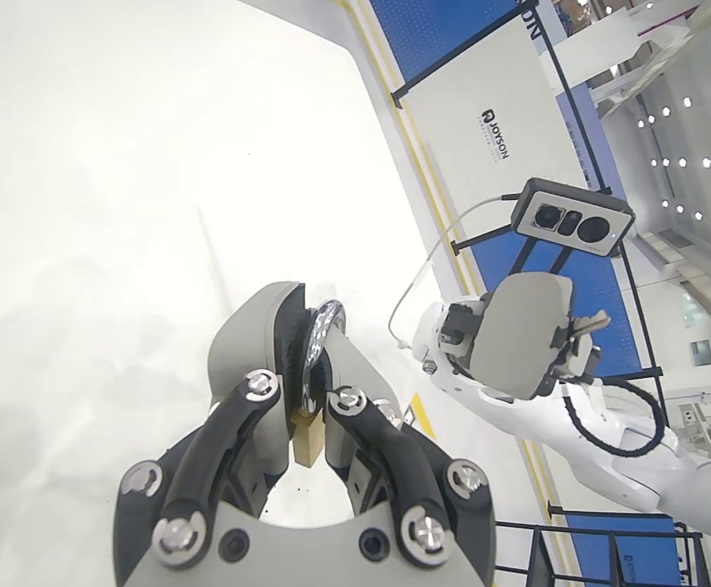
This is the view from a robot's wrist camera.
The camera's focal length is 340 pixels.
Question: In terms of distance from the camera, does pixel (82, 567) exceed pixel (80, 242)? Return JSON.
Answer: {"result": false}

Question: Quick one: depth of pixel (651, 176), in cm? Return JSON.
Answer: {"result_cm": 432.1}

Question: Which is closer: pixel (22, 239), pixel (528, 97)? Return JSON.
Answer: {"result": "pixel (22, 239)"}

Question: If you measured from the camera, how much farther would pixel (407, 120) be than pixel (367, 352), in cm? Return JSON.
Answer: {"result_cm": 260.1}

